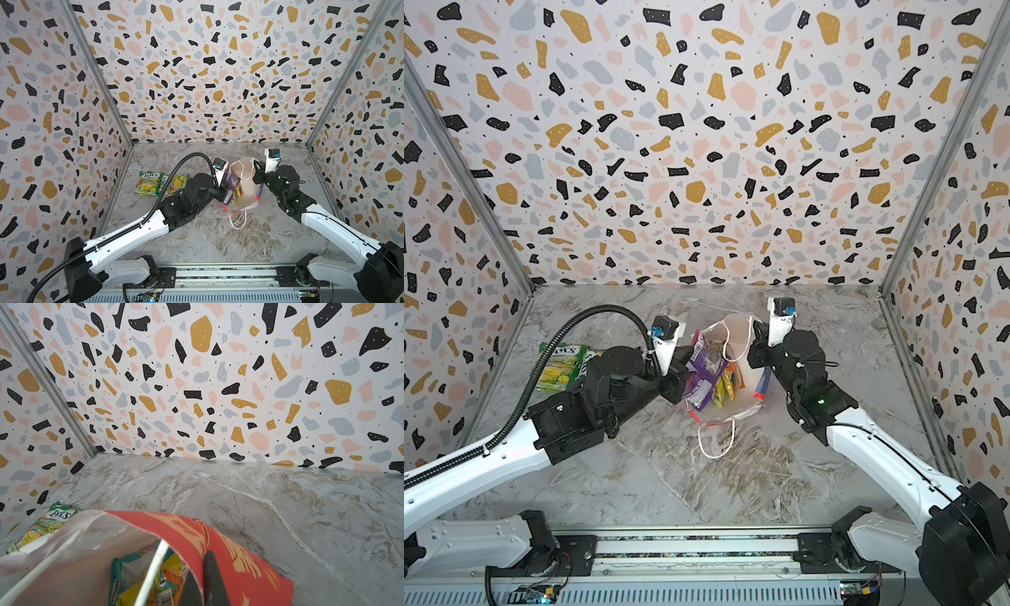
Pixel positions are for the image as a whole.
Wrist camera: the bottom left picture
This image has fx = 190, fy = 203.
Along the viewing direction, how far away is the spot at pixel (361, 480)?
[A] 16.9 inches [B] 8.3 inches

[A]

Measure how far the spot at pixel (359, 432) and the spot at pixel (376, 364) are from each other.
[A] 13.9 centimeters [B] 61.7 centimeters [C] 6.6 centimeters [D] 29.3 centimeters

[A]

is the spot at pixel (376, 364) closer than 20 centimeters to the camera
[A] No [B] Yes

[A]

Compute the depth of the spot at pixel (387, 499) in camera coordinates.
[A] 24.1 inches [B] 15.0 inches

[B]

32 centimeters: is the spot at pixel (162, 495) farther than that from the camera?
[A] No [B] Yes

[B]

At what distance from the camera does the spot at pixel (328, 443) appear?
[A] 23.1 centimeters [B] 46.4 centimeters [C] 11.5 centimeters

[B]

